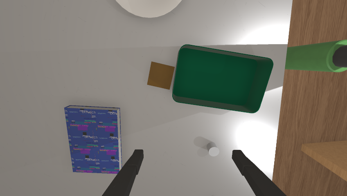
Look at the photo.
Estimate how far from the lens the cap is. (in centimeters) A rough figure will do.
46cm
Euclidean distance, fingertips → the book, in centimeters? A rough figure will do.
43cm
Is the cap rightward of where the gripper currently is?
yes
